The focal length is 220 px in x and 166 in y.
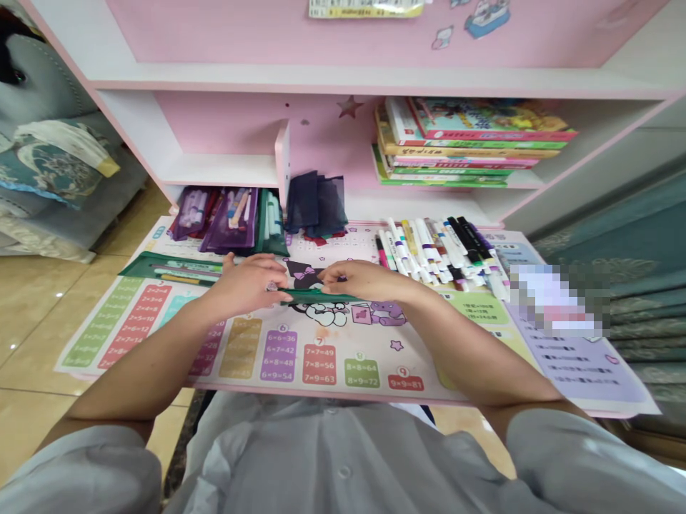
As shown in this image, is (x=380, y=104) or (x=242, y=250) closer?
(x=242, y=250)

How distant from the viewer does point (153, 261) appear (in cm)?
35.4

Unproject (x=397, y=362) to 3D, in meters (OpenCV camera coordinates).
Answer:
(0.075, 0.203, 0.349)

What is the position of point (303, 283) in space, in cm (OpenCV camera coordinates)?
(-7.4, 6.4, 40.3)

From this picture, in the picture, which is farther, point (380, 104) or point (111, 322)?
point (380, 104)

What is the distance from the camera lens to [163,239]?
15.40 inches

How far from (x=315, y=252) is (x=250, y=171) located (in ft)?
0.896

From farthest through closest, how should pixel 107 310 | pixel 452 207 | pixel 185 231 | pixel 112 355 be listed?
1. pixel 452 207
2. pixel 185 231
3. pixel 107 310
4. pixel 112 355

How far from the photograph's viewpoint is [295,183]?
0.538m

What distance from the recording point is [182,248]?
0.394 metres

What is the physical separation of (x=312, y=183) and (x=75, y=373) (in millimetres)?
593

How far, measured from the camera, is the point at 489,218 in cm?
62.0

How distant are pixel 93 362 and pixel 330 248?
451 mm

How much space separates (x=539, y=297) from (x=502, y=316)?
87 mm

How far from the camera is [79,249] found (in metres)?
0.815

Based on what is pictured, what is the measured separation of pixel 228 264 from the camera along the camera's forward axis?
292 millimetres

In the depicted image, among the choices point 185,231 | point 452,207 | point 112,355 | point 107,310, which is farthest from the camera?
point 452,207

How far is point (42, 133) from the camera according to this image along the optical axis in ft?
2.031

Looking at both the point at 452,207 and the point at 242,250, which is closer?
the point at 242,250

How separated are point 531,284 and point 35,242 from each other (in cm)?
163.2

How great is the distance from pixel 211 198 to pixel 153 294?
29.1 cm

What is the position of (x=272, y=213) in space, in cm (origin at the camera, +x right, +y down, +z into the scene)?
(-14.8, -12.1, 44.0)

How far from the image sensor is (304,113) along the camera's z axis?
42.0 cm
